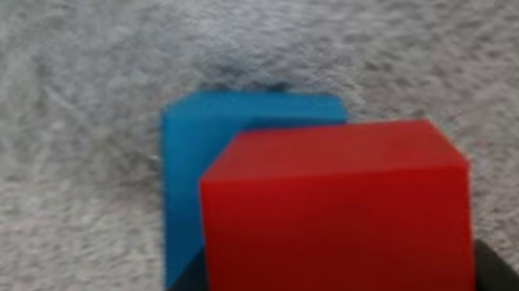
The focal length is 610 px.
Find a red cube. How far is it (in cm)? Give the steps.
Position in the image: (338, 226)
Endpoints: (206, 238), (470, 224)
Span in the image = sqrt((470 - 206)^2 + (238 - 224)^2) = 264 px
Physical span ≈ 3.9 cm
Distance = focal length * physical span / span in the image = 610 * 3.9 / 264 = 9.0 cm
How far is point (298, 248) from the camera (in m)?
0.09
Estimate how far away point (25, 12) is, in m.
0.15
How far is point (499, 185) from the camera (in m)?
0.17
